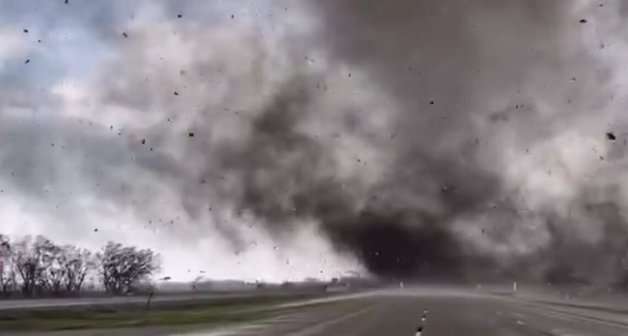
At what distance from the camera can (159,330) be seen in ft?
127

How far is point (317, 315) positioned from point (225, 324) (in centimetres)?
961

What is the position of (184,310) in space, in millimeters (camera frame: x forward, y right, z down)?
(63765, -9799, 10745)

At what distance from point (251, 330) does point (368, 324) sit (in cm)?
560

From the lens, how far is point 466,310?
57506mm

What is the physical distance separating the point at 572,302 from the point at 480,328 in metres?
47.6

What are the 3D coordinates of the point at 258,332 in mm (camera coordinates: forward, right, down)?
(35010, -2285, 6824)

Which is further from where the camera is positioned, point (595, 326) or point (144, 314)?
point (144, 314)

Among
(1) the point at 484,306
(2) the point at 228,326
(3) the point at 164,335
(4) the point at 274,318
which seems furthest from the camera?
(1) the point at 484,306

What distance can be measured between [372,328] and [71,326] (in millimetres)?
15889

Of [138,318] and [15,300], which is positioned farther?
[15,300]

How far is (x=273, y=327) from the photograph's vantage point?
38.4 m

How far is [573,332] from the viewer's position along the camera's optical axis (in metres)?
32.6

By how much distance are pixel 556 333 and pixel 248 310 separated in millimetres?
34737

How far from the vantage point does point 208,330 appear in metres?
38.2

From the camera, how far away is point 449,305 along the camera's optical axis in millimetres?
69932

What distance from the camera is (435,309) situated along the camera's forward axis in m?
60.1

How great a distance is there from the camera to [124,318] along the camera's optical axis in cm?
5103

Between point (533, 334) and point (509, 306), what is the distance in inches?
1448

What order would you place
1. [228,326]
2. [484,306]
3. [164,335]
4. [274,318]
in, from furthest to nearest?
[484,306] > [274,318] > [228,326] > [164,335]

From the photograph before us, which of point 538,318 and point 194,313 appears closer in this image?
point 538,318

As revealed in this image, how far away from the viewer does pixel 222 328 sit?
129ft

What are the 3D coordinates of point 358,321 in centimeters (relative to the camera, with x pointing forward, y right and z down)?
(4200, 219, 764)
